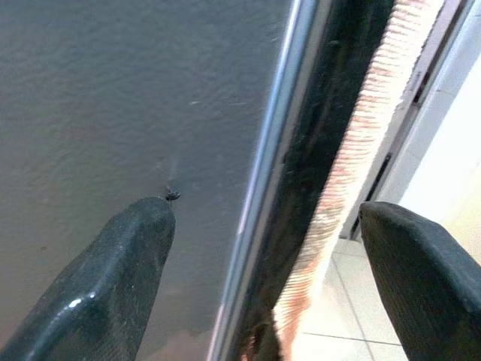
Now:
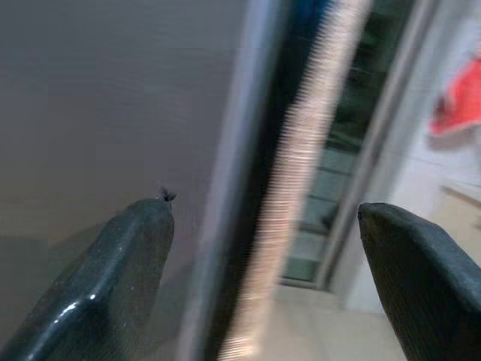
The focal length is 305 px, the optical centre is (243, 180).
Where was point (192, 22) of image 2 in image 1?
out of view
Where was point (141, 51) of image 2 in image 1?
out of view
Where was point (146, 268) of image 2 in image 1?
on the gripper
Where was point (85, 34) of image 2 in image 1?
out of view
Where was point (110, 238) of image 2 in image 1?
on the gripper
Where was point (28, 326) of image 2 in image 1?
on the gripper
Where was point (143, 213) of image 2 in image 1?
on the gripper
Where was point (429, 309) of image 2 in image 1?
on the gripper
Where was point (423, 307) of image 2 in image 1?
on the gripper
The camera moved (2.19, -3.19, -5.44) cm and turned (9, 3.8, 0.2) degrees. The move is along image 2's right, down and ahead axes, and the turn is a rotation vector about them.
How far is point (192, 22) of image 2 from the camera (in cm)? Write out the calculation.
In image 1: out of view, so can't triangulate
Estimated depth ~ 9.5 cm
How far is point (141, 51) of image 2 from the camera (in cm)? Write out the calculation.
In image 1: out of view, so can't triangulate
Estimated depth ~ 9.5 cm
